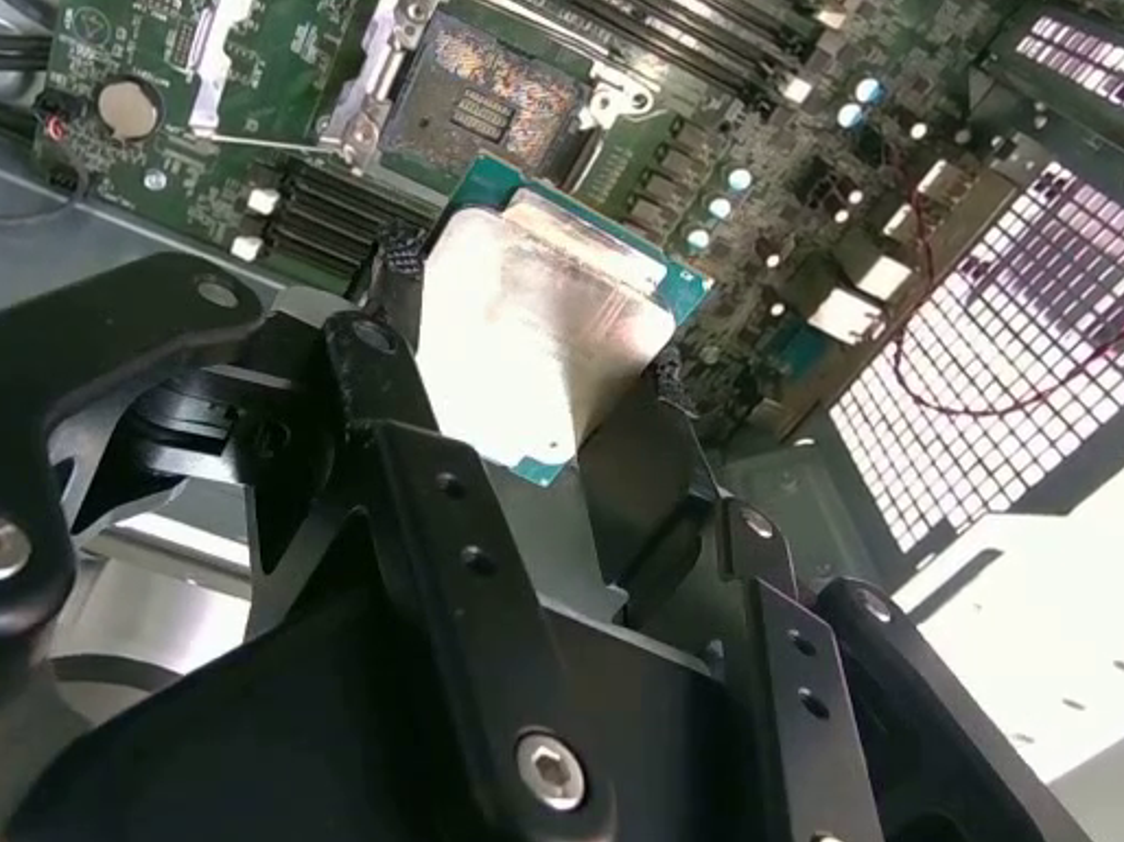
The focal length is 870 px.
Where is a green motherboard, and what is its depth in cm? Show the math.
Pixel: (731, 57)
Endpoints: (38, 151), (989, 151)
Size in pixels = 989 − 38 = 951 px
Physical size ≈ 33.6 cm
Distance from the camera = focal length × physical size ÷ size in pixels = 870 × 33.6 ÷ 951 = 30.7 cm
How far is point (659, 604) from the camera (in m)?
0.11
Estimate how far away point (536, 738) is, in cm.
6.3
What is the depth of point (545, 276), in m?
0.14
